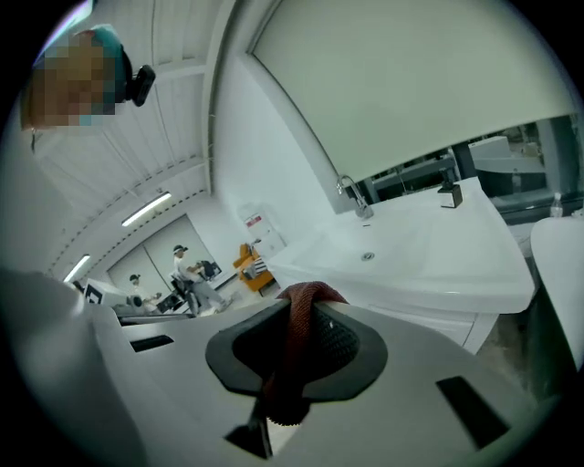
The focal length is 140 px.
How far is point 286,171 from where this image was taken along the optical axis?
3.450 ft

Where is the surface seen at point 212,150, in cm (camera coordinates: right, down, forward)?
(-154.4, -150.4, 207.4)

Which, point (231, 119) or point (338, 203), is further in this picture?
point (231, 119)

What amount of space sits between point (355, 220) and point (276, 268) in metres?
0.51

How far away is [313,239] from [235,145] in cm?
146.2

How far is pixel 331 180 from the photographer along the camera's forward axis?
92.6 centimetres

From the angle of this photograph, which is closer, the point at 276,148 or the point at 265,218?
the point at 276,148

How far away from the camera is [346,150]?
0.78 m

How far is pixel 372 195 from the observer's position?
952 mm

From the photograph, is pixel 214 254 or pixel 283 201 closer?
pixel 283 201

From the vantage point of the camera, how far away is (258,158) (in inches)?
47.94

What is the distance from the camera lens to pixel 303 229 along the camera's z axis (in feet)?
4.24

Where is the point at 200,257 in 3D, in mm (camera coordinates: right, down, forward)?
(-2881, 761, 3607)

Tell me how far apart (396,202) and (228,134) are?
1889 mm

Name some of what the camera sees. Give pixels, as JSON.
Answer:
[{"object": "cloth", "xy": [293, 351]}]

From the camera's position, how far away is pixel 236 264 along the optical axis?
3.17 meters

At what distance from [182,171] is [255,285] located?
249.9 centimetres

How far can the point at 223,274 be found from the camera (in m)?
3.83
